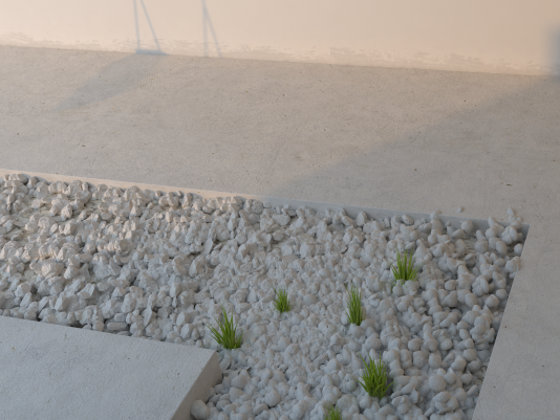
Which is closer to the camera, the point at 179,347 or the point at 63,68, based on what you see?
the point at 179,347

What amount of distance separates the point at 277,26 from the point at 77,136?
1.00 meters

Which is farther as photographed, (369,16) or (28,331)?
(369,16)

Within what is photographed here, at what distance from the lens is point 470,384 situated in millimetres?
2405

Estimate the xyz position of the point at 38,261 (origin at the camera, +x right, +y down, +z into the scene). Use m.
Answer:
(-0.80, 0.17, 3.16)

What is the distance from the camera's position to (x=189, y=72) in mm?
4210

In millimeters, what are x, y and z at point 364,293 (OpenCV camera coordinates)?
(251, 249, 2733)

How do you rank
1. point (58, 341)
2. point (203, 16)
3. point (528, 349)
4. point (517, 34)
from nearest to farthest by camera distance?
point (528, 349), point (58, 341), point (517, 34), point (203, 16)

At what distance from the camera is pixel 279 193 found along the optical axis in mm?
3243

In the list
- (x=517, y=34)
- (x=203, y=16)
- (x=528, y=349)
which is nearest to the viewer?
(x=528, y=349)

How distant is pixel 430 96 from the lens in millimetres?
3714

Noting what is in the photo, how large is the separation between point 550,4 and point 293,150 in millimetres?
1167

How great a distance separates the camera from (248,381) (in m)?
2.48

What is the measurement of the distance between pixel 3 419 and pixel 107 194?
121 centimetres

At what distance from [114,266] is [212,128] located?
902 millimetres

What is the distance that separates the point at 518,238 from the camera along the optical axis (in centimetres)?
286

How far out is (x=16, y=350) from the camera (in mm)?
2616

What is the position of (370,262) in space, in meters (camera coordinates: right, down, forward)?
(0.28, 0.16, 2.88)

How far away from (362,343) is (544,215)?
0.80 meters

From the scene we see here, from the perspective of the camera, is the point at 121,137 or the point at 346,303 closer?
the point at 346,303

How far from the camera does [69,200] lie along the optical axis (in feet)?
11.4

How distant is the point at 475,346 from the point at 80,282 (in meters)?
1.26

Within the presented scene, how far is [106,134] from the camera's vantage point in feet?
12.5
